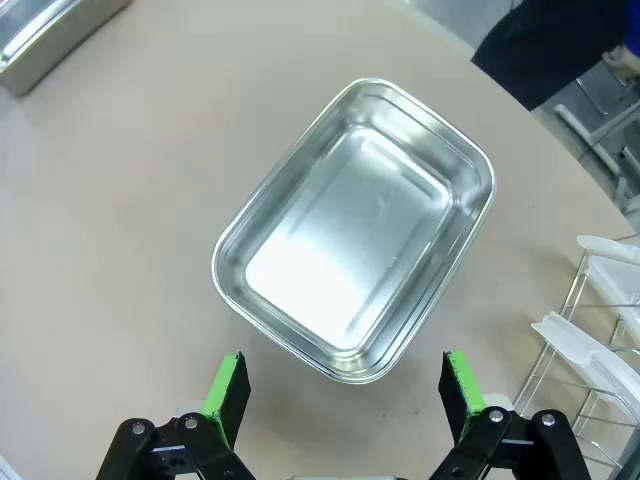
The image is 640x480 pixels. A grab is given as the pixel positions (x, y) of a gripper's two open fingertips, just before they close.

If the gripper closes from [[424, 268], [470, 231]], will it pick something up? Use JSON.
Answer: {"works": false, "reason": "finger_hits_object"}

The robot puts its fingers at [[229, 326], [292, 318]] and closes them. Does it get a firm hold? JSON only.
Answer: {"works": false, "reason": "slips"}

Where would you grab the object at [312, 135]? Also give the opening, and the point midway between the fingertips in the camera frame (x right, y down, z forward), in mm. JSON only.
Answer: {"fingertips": [[271, 162], [304, 186]], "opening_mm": 29, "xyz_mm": [-22, -52, 249]}

